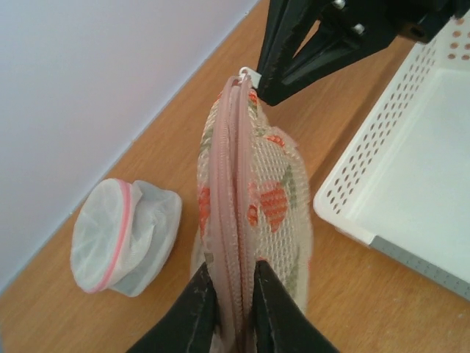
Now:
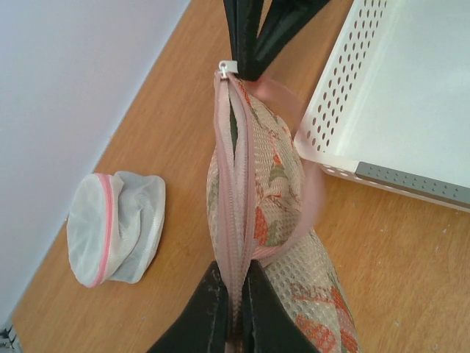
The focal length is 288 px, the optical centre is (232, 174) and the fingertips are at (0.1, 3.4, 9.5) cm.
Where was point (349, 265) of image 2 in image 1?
[356, 328]
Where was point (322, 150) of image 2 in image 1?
[337, 209]
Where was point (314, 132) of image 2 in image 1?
[335, 191]
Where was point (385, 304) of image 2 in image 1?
out of view
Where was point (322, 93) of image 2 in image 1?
[350, 156]
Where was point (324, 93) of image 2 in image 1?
[352, 156]
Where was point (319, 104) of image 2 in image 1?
[345, 167]
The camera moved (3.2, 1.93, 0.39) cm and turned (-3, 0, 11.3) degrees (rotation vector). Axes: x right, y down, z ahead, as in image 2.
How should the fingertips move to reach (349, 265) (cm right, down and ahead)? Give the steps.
Match in image 1: (356, 328)
Lens distortion: small
With the camera's turn undone = (356, 328) rotated by (3, 0, -11.3) degrees = (379, 283)
Disparity in x = 379 - 349 = 30 px
Pixels from centre = 379 - 232 = 147 px
Depth = (focal length * move right - pixels from centre * move ahead) / disparity = (288 * 3.2 - 147 * 0.39) / 30 = (921.6 - 57.33) / 30 = 864.27 / 30 = 28.8 cm
Right of the camera = (x - centre x) * depth / focal length = (349 - 232) * 28.8 / 288 = 11.7 cm
Down from the camera = (y - centre y) * depth / focal length = (265 - 174) * 28.8 / 288 = 9.1 cm
Offset = (right, down, depth) - fingertips = (11.7, 9.1, 28.8) - (0.1, 3.4, 9.5) = (11.6, 5.7, 19.3) cm
Between the fingers? no
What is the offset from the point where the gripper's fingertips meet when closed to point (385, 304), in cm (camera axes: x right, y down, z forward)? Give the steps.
Match in image 1: out of view, so can't triangulate
Depth by eye ~ 26.1 cm
Right of the camera ~ 14.0 cm
Down from the camera ~ 11.9 cm
Offset = (right, down, depth) - fingertips = (14.0, 11.9, 26.1) - (0.1, 3.4, 9.5) = (13.9, 8.5, 16.6) cm
Between the fingers? no
